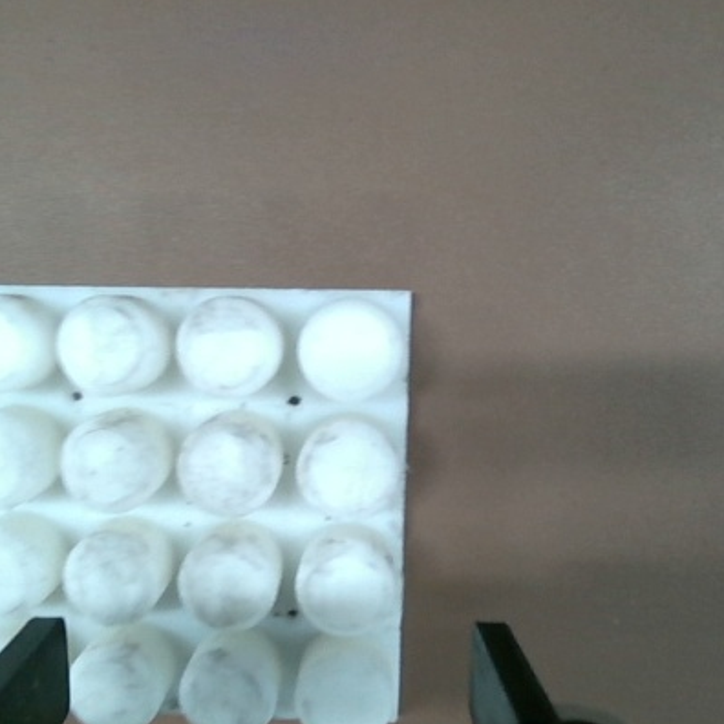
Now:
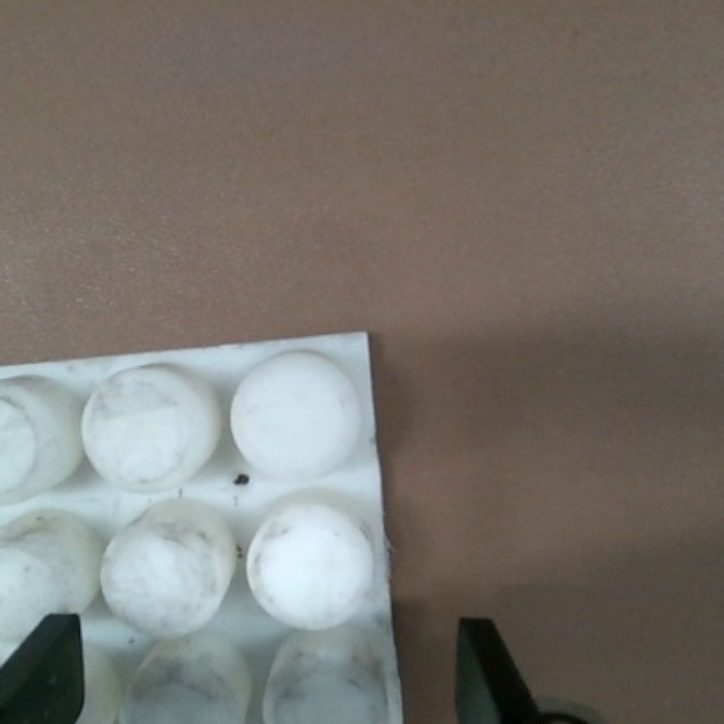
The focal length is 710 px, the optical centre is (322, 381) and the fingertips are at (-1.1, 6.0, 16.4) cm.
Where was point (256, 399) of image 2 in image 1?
[321, 331]
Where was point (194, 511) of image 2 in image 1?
[255, 419]
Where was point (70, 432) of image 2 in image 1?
[165, 343]
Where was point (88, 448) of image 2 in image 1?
[180, 357]
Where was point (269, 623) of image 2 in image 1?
[306, 517]
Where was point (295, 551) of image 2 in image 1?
[338, 455]
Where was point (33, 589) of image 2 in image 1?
[123, 465]
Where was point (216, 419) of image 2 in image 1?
[282, 347]
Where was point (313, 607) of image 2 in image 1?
[347, 502]
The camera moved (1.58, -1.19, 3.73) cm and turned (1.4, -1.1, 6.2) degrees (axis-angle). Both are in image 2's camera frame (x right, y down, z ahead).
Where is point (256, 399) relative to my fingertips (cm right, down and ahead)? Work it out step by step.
Match in image 1: (321, 331)
Lens distortion: small
Corrected for the turn = (321, 331) rotated by (-1.4, 1.1, -6.2) degrees = (330, 348)
Parallax in x = 330 - 256 = 74 px
Pixels from centre = 330 - 322 = 8 px
Depth = (focal length · move right - pixels from centre · move ahead) / parallax = (710 · 1.58 - 8 · 3.73) / 74 = (1121.8 - 29.84) / 74 = 1091.96 / 74 = 14.8 cm
Right of the camera = (x - centre x) · depth / focal length = (256 - 322) · 14.8 / 710 = -1.4 cm
Down from the camera = (y - centre y) · depth / focal length = (399 - 381) · 14.8 / 710 = 0.4 cm
Offset = (right, down, depth) - fingertips = (-1.4, 0.4, 14.8) - (-1.1, 6.0, 16.4) = (-0.3, -5.6, -1.6) cm
Is that point where the fingertips would close? no
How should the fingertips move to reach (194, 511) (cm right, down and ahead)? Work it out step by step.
Match in image 1: (255, 419)
Lens distortion: small
Corrected for the turn = (255, 419) rotated by (-1.4, 1.1, -6.2) degrees = (274, 443)
Parallax in x = 274 - 194 = 80 px
Pixels from centre = 274 - 322 = -48 px
Depth = (focal length · move right - pixels from centre · move ahead) / parallax = (710 · 1.58 - (-48) · 3.73) / 80 = (1121.8 - (-179.04)) / 80 = 1300.84 / 80 = 16.3 cm
Right of the camera = (x - centre x) · depth / focal length = (194 - 322) · 16.3 / 710 = -2.9 cm
Down from the camera = (y - centre y) · depth / focal length = (511 - 381) · 16.3 / 710 = 3.0 cm
Offset = (right, down, depth) - fingertips = (-2.9, 3.0, 16.3) - (-1.1, 6.0, 16.4) = (-1.8, -3.0, -0.1) cm
Is that point where the fingertips would close? no
